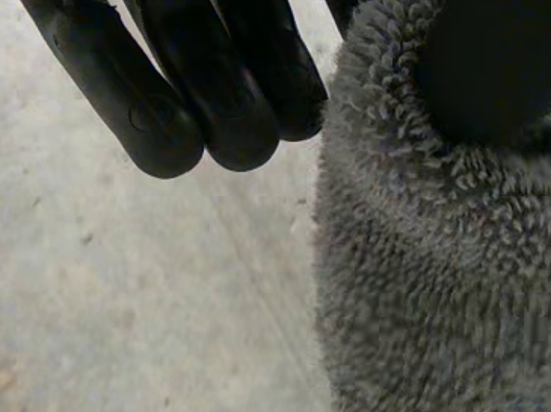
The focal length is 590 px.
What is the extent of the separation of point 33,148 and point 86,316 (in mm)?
172

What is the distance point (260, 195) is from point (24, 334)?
0.258 meters

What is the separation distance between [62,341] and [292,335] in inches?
8.52

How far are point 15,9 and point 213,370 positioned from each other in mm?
421

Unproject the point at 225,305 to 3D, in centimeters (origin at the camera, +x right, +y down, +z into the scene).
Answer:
(-4.8, 9.8, 59.6)

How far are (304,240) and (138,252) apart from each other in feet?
0.554

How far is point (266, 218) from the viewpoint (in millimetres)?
624

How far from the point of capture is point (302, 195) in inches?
25.20

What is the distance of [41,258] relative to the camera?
0.571 meters

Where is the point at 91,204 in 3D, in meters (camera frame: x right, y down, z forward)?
(-0.179, -0.002, 0.590)

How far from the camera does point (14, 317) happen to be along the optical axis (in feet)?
1.826

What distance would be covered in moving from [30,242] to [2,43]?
0.685 ft

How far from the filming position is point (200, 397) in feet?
1.879

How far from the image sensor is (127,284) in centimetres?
58.1

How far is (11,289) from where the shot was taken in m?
0.561

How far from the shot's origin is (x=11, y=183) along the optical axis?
1.905 feet

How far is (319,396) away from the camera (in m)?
0.597

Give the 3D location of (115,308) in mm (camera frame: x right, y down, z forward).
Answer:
(-151, 97, 574)
